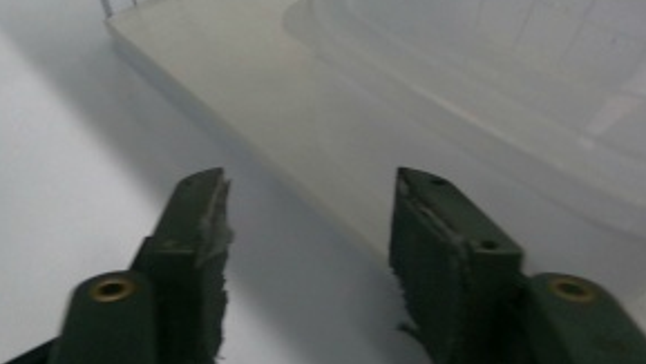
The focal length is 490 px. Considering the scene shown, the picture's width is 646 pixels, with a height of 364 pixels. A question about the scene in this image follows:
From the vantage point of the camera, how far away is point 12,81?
0.236m

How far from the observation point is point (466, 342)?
81 mm

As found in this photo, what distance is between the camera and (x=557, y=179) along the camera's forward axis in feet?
0.352

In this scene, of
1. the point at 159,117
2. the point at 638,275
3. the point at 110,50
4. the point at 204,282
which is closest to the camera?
the point at 204,282

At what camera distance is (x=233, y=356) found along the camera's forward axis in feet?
0.516

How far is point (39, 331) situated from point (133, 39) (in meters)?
0.147

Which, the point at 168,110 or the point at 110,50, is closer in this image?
the point at 168,110

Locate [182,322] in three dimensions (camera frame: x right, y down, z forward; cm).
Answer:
(-2.3, 2.3, 7.6)

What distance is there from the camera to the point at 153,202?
19.4 cm

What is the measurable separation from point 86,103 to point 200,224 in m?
0.179

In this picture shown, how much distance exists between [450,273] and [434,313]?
10 millimetres

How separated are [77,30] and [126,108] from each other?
7.8cm

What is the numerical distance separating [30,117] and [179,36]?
0.273 feet

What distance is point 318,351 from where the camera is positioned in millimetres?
160

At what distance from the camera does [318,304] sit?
17.0 cm

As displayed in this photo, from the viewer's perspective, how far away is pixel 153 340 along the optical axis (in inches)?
2.35

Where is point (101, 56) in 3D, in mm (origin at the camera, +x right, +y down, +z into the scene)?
(-119, -68, 249)

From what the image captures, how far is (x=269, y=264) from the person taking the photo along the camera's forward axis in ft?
0.585

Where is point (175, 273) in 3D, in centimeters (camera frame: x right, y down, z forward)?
(-2.3, 1.4, 7.4)

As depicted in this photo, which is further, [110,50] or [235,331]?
[110,50]

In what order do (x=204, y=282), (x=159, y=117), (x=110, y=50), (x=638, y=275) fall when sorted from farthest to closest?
(x=110, y=50)
(x=159, y=117)
(x=638, y=275)
(x=204, y=282)

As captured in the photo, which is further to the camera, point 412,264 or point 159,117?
point 159,117

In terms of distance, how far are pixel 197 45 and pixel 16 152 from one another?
3.87 inches
